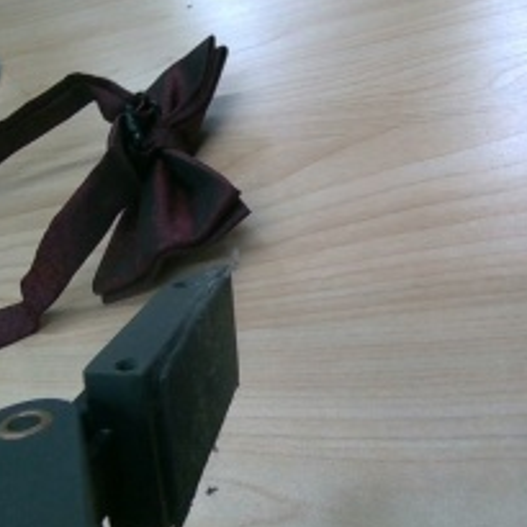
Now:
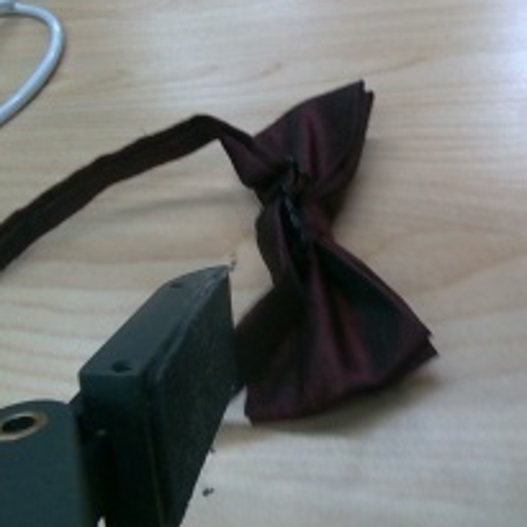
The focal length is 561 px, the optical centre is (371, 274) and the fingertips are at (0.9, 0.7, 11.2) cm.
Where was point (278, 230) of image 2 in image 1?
[117, 137]
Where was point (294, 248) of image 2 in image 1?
[132, 152]
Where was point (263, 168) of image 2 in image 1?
[119, 102]
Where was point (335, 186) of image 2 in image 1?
[187, 114]
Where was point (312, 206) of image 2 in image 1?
[162, 129]
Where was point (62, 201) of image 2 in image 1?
out of view
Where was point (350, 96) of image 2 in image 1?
[203, 49]
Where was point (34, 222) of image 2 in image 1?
out of view
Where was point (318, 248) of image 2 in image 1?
[161, 154]
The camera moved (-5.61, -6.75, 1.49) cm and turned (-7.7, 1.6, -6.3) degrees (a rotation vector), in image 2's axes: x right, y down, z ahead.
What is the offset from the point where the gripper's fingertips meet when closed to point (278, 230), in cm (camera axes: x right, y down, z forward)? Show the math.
Same point in image 1: (117, 137)
Lens distortion: small
With the camera's turn undone = (117, 137) rotated by (7.7, -1.6, 6.3) degrees = (107, 21)
Parallax in y = 21 - 230 = -209 px
Pixels from centre = 21 - 274 = -253 px
Depth = (focal length * move down - pixels from centre * move ahead) / parallax = (561 * (-6.75) - (-253) * 1.49) / (-209) = (-3786.75 - (-376.97)) / (-209) = -3409.78 / (-209) = 16.3 cm
Right of the camera = (x - centre x) * depth / focal length = (278 - 371) * 16.3 / 561 = -2.7 cm
Down from the camera = (y - centre y) * depth / focal length = (230 - 274) * 16.3 / 561 = -1.3 cm
From the fingertips = (right, down, depth) - fingertips = (-2.7, -1.3, 16.3) - (0.9, 0.7, 11.2) = (-3.6, -2.0, 5.1) cm
Between the fingers? no
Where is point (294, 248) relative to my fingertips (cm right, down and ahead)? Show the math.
Same point in image 1: (132, 152)
Lens distortion: small
With the camera's turn undone = (132, 152) rotated by (7.7, -1.6, 6.3) degrees = (122, 40)
Parallax in y = 40 - 248 = -208 px
Pixels from centre = 40 - 274 = -234 px
Depth = (focal length * move down - pixels from centre * move ahead) / parallax = (561 * (-6.75) - (-234) * 1.49) / (-208) = (-3786.75 - (-348.66)) / (-208) = -3438.09 / (-208) = 16.5 cm
Right of the camera = (x - centre x) * depth / focal length = (294 - 371) * 16.5 / 561 = -2.3 cm
Down from the camera = (y - centre y) * depth / focal length = (248 - 274) * 16.5 / 561 = -0.8 cm
From the fingertips = (right, down, depth) - fingertips = (-2.3, -0.8, 16.5) - (0.9, 0.7, 11.2) = (-3.2, -1.5, 5.3) cm
Between the fingers? no
